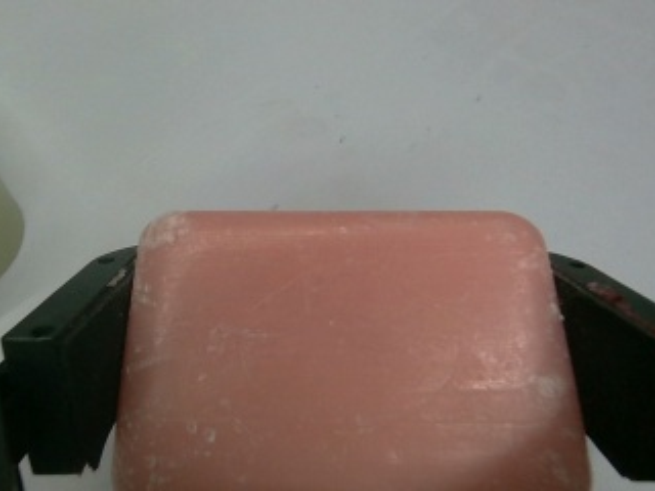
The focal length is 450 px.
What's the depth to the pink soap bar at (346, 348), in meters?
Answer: 0.071
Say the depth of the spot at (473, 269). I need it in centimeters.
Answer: 7.8
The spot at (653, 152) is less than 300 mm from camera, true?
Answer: yes
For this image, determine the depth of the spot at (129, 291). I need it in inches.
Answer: 3.0
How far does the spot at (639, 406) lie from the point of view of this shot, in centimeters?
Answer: 6.8
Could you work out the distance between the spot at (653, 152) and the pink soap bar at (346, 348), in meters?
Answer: 0.147
